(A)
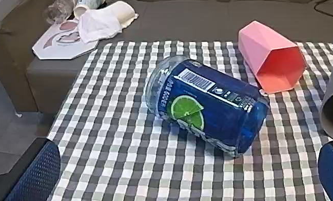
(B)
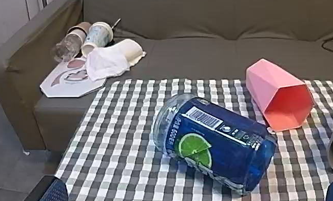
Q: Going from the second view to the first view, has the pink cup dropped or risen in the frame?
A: risen
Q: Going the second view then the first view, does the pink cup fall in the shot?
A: no
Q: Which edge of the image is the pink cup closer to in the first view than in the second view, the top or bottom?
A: top
